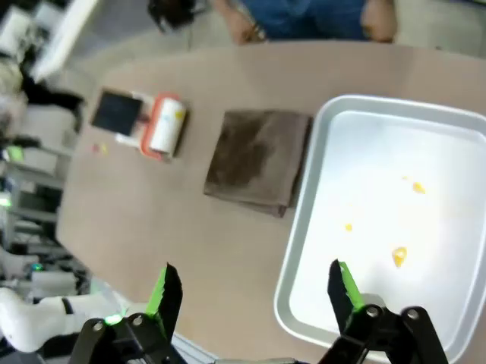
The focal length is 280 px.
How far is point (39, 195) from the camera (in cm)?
182.7
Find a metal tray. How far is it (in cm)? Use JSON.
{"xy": [396, 172], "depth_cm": 35.0}
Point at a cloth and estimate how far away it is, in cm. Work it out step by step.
Location: (257, 158)
Edge pixels: (244, 203), (271, 111)
Apparent span = sqrt((271 - 244)^2 + (203 - 111)^2) = 96 px
Actual span: about 16.1 cm
Depth = focal length * actual span / apparent span = 280 * 16.1 / 96 = 47.0 cm
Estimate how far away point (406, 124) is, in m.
0.351
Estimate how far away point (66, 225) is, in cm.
72.8
